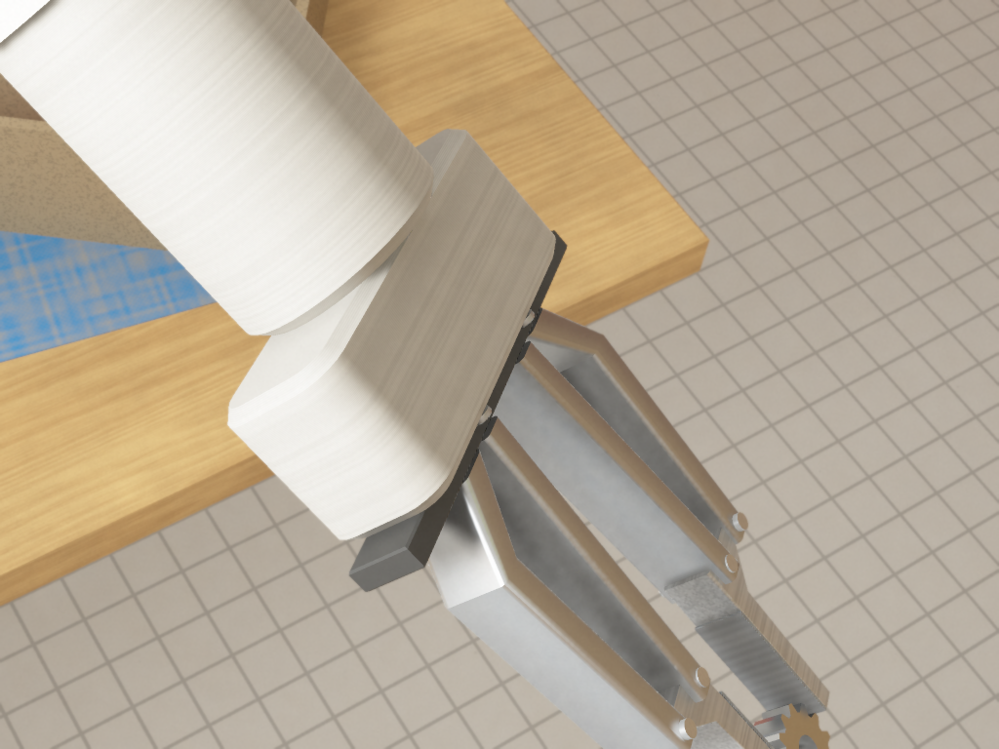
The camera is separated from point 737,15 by 2.234 metres.
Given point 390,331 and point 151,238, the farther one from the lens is point 151,238.
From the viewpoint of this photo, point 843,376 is 1.923 metres away.
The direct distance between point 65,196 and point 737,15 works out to 1.582 metres.
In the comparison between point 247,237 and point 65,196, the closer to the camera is point 247,237.
